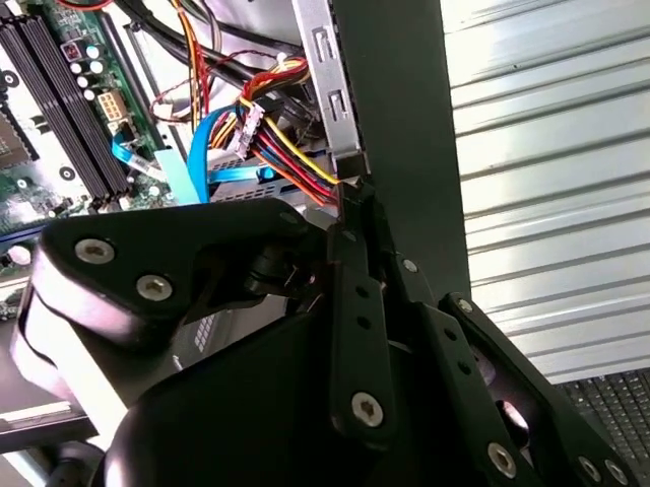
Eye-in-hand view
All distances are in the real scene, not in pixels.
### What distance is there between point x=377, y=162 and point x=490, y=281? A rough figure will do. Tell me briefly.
The 3D distance between point x=377, y=162 and point x=490, y=281 comes to 30 centimeters.

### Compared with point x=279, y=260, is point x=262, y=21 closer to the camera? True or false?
False

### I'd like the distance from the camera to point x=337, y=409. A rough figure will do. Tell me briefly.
In camera coordinates, point x=337, y=409 has a depth of 6 centimeters.

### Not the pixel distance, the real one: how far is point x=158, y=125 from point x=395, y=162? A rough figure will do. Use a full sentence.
Measured point to point, point x=158, y=125 and point x=395, y=162 are 23 centimeters apart.

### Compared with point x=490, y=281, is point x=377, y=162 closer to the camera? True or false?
True

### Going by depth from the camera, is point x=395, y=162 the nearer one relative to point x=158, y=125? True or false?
True

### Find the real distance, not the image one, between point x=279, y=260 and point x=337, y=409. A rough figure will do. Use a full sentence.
Taking depth into account, point x=279, y=260 and point x=337, y=409 are 6 centimeters apart.

